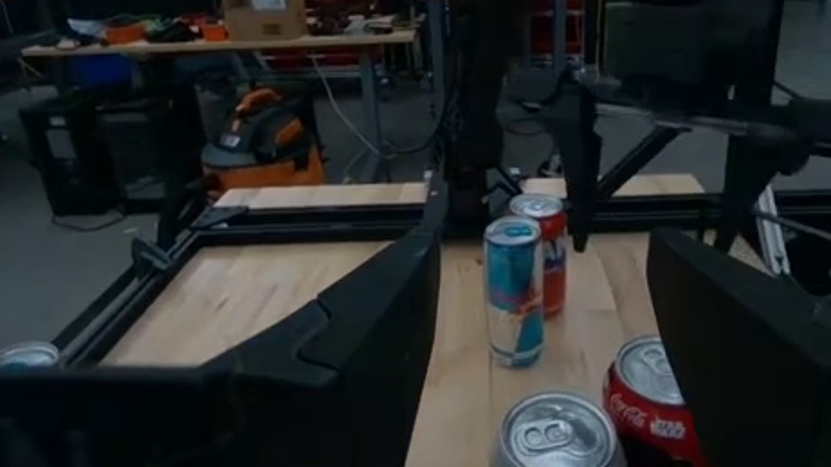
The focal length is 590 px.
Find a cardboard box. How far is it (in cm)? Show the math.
Position in the image: (265, 17)
Edge pixels: (223, 15), (303, 9)
Apparent size = √((303 − 223)² + (15 − 9)²) = 80 px
True size ≈ 35.6 cm
Distance = focal length × true size / apparent size = 590 × 35.6 / 80 = 262.6 cm
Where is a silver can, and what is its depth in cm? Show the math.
Position in the image: (557, 431)
Edge pixels: (500, 432), (615, 432)
Apparent size = 615 − 500 = 115 px
True size ≈ 5.6 cm
Distance = focal length × true size / apparent size = 590 × 5.6 / 115 = 28.7 cm
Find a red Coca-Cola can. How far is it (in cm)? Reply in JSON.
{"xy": [646, 408], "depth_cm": 31.1}
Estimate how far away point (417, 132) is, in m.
3.305
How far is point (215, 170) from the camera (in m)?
2.135
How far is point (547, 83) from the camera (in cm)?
32.7
